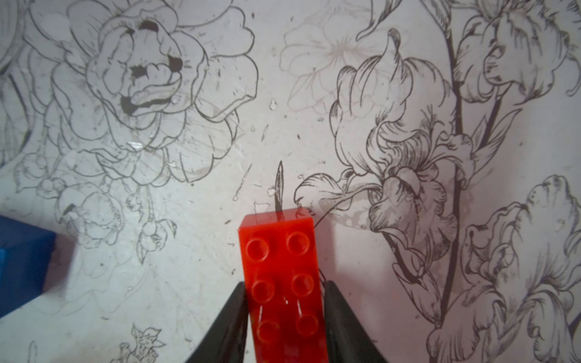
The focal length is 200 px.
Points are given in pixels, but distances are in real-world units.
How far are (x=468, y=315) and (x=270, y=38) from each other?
0.17m

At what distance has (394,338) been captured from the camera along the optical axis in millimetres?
112

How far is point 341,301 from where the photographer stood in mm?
79

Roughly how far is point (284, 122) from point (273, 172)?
0.077 ft

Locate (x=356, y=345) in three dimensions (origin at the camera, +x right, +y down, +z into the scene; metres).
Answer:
(0.021, 0.047, 0.061)

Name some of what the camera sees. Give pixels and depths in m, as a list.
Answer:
- long red brick (279, 266): 0.083 m

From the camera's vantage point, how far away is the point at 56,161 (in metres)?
0.10

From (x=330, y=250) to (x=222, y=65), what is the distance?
0.10 meters

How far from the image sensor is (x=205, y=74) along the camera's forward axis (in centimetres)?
9.6

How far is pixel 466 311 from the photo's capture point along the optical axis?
11.3 centimetres

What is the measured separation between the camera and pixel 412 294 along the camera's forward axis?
11.0 cm

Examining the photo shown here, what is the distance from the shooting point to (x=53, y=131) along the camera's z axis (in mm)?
95

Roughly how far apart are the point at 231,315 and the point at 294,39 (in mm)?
113

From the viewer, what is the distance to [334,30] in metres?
0.10

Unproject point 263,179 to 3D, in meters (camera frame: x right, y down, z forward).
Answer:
(-0.011, 0.001, 0.101)
